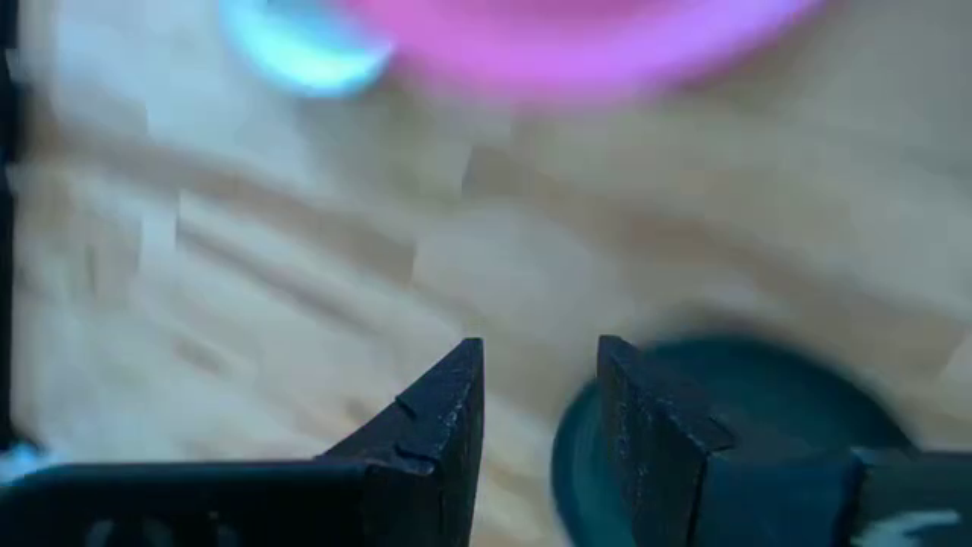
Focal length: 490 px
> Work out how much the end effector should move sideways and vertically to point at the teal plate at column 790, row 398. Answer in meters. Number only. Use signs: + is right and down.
[+0.155, +0.106]
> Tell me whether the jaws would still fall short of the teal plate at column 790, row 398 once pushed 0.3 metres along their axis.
No.
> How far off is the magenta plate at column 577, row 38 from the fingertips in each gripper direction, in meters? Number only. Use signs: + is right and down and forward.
[+0.037, -0.084, +0.220]
